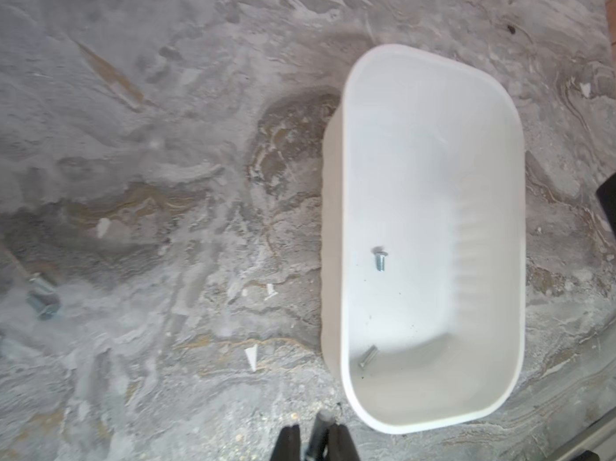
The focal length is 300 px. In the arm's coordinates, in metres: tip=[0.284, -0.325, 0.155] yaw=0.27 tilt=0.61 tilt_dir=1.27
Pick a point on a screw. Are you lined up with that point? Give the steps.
Screw: pixel (381, 255)
Spot straight below the gripper: (313, 436)
Gap right in the image: about 0.113 m
Gap up in the image: about 0.066 m
Image right, in the arm's axes = (cos(yaw), sin(yaw)) = (cos(0.27), sin(0.27)) = (0.964, 0.267)
Image up, in the arm's axes = (-sin(yaw), cos(yaw)) = (-0.267, 0.964)
Move = gap right * image right + gap up * image up = 0.113 * (0.964, 0.267) + 0.066 * (-0.267, 0.964) = (0.091, 0.094) m
Goal = tip + move = (0.284, -0.325) + (0.091, 0.094) = (0.375, -0.231) m
Length of the move = sqrt(0.091^2 + 0.094^2) = 0.131 m
Lined up (within 0.02 m)? 0.131 >= 0.02, so no
